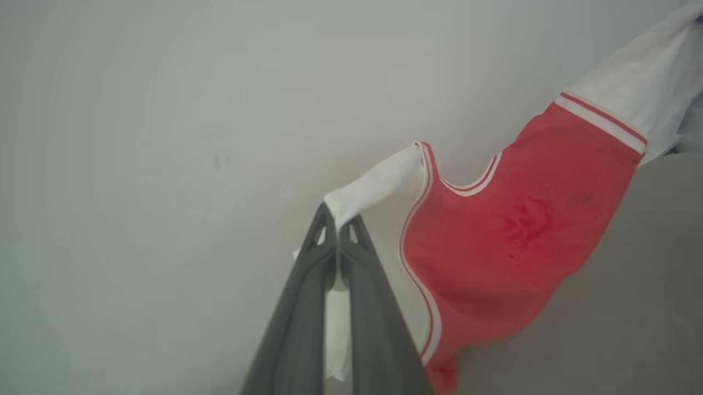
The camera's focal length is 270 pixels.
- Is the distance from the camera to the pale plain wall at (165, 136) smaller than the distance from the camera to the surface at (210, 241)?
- Yep.
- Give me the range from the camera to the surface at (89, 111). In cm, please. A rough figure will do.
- ~22 cm.
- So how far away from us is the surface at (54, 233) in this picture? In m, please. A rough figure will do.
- ~0.26 m.
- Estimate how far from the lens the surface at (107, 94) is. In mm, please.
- ~220 mm.
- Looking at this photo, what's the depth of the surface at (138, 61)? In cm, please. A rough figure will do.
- ~22 cm.
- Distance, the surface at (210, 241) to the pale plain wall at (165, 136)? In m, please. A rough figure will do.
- ~0.13 m.
